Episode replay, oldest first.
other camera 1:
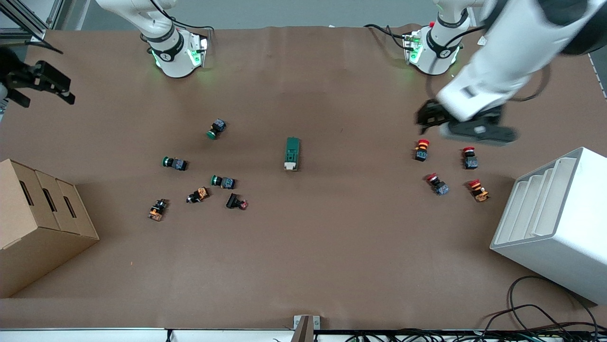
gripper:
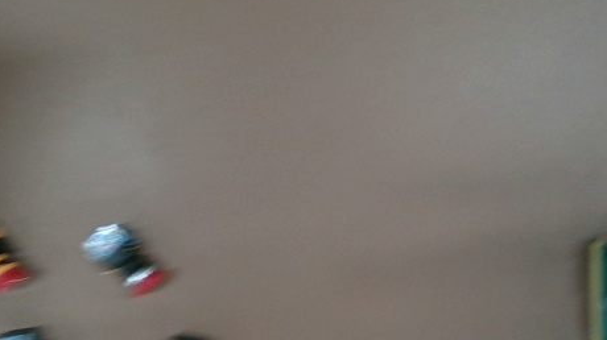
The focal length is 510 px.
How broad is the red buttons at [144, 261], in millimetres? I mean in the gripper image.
~43 mm.
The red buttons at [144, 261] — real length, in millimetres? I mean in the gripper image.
~86 mm.
